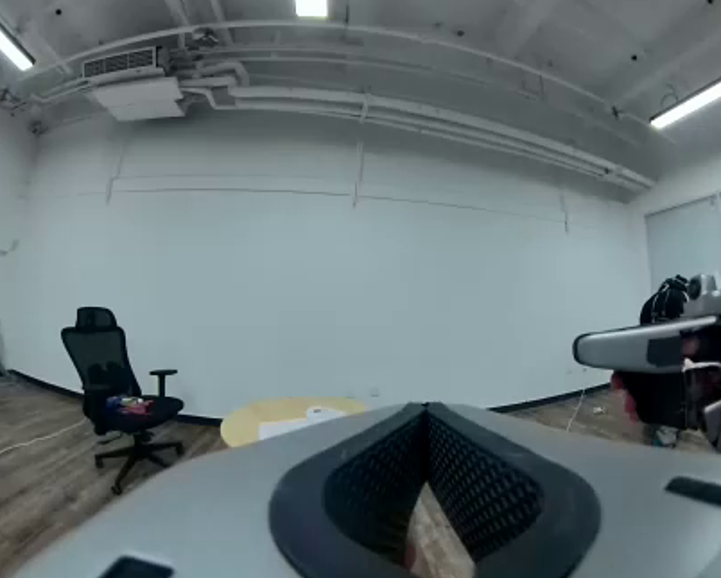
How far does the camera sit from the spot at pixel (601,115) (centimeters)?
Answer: 209.5 cm
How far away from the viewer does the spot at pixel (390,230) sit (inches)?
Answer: 97.3 in
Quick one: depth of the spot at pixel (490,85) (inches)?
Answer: 77.9 in
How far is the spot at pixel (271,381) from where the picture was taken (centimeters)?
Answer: 235.1 cm
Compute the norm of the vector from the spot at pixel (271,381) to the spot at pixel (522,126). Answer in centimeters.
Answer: 337.0 cm
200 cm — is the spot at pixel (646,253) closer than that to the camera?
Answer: no
